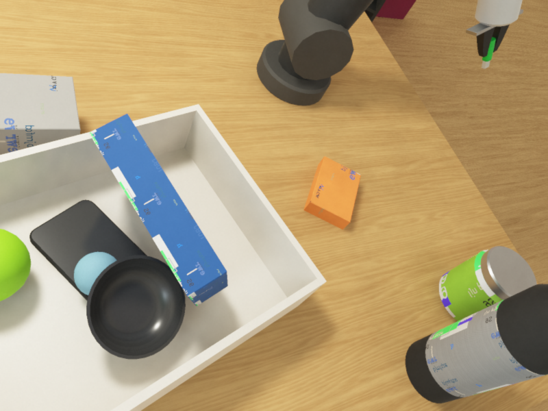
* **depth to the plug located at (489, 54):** 78.6 centimetres
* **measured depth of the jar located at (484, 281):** 55.6 centimetres
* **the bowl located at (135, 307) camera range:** 43.5 centimetres
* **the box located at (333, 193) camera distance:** 62.2 centimetres
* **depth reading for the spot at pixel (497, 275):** 54.8 centimetres
